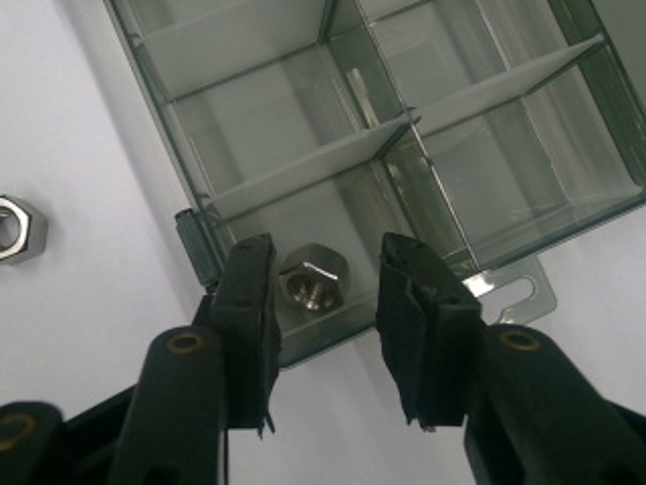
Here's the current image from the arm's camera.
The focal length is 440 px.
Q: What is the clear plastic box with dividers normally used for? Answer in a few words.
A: Sorting and storing small parts
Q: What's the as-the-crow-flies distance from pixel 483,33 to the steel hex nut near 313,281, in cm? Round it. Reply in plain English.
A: About 12cm, straight-line.
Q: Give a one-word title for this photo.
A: Sorting
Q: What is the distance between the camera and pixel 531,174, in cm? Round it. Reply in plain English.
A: 17cm or so.
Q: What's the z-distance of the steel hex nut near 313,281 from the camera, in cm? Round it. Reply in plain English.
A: It's 15cm away.
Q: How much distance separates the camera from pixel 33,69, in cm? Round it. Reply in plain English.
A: Estimated at 15cm.
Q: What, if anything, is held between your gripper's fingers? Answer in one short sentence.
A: Your gripper isn't holding anything; its fingers are open.
